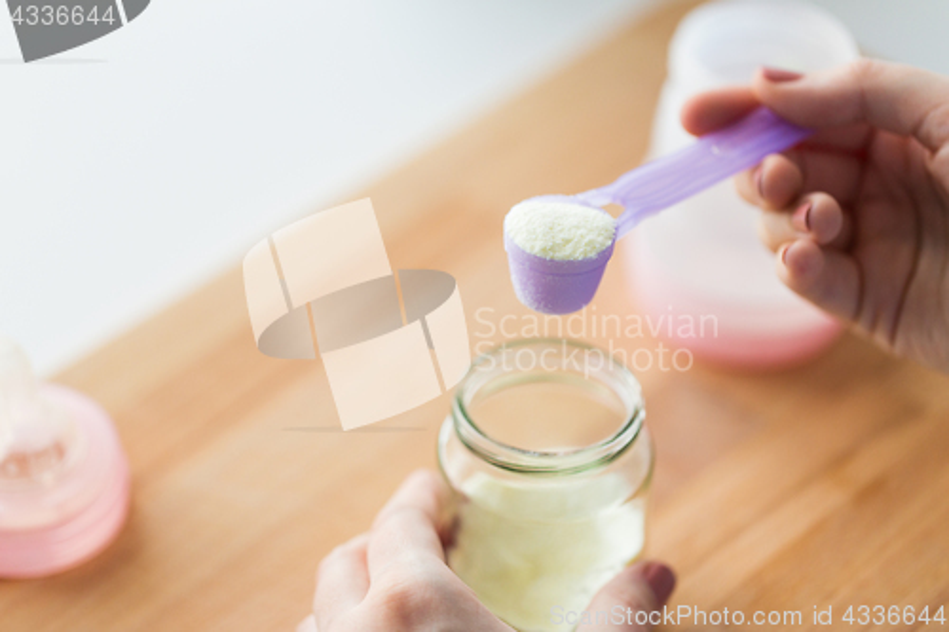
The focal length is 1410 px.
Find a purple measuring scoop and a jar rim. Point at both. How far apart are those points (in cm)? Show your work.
Purple measuring scoop: at (646, 204), depth ~ 42.7 cm
Jar rim: at (547, 456), depth ~ 40.4 cm
Offset in the image plane ~ 8.0 cm
Depth offset = 42.7 - 40.4 = 2.3 cm
Distance = sqrt(offset in the image plane**2 + depth offset**2) = sqrt(8.0**2 + 2.3**2) = 8.3 cm
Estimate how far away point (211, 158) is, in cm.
56.7
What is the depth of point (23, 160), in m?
0.502
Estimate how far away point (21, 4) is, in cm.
46.3
